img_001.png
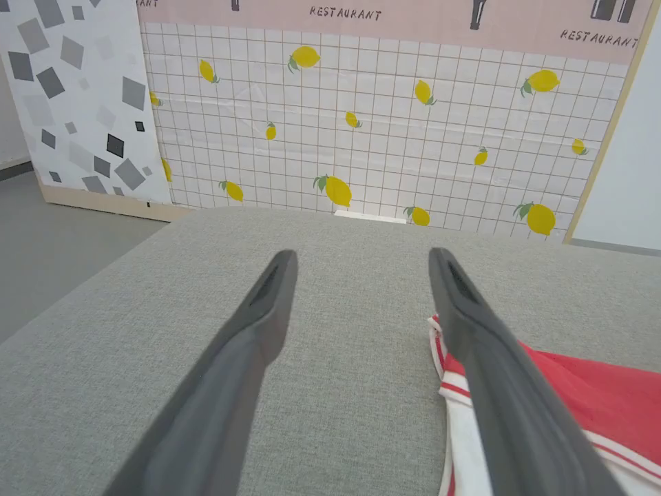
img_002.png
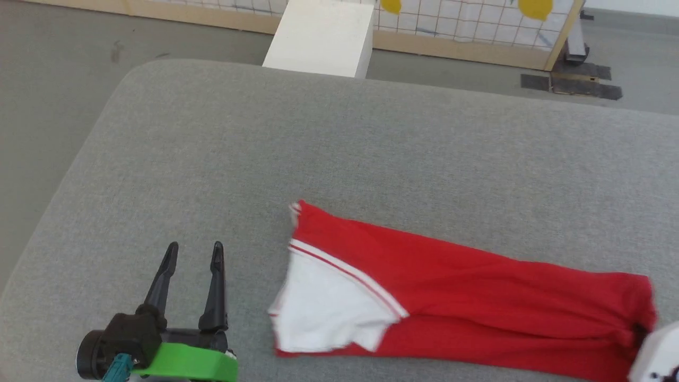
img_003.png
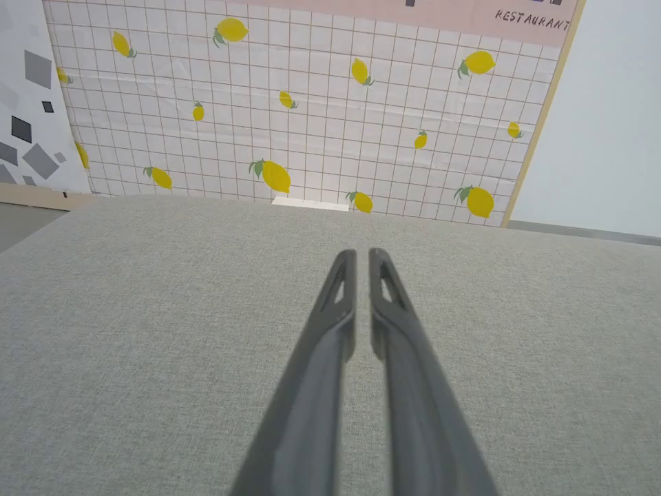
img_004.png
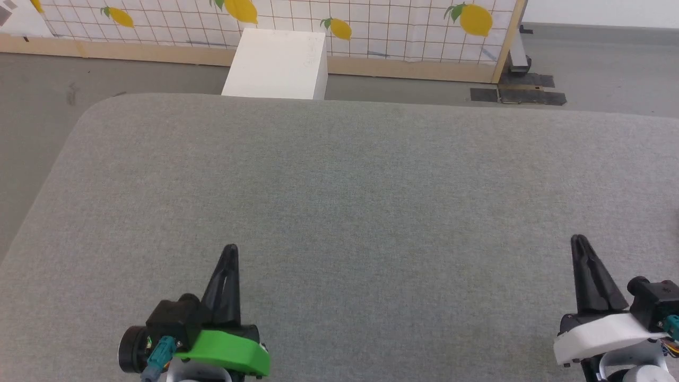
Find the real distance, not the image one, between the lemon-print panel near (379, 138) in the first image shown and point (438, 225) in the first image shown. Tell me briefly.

Roughly 310 millimetres.

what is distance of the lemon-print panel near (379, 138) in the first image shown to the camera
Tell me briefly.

The lemon-print panel near (379, 138) in the first image shown sits about 901 millimetres away.

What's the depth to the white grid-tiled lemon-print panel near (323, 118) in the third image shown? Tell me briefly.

Estimated at 857 millimetres.

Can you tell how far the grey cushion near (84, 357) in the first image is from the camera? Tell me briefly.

Looks like 276 millimetres.

